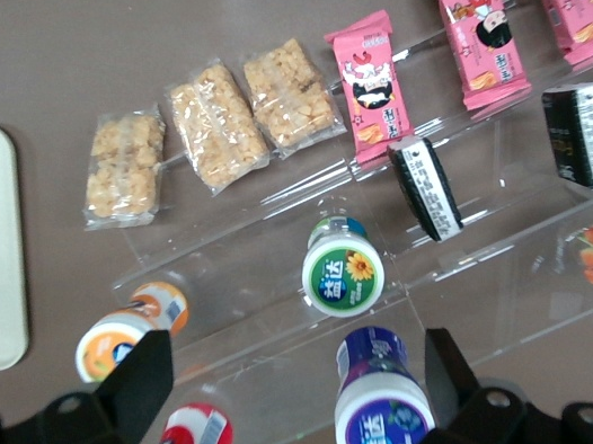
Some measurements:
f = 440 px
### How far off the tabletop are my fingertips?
About 30.0 centimeters

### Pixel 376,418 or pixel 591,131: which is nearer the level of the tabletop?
Pixel 591,131

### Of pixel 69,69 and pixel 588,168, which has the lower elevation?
Pixel 69,69

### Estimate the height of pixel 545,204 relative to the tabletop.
About 0.0 centimeters

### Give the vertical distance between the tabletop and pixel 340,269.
About 16.8 centimeters

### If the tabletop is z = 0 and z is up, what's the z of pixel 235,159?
About 5.0 centimeters

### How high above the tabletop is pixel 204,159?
About 3.9 centimeters

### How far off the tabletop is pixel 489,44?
About 6.6 centimeters

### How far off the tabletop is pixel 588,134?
About 14.0 centimeters

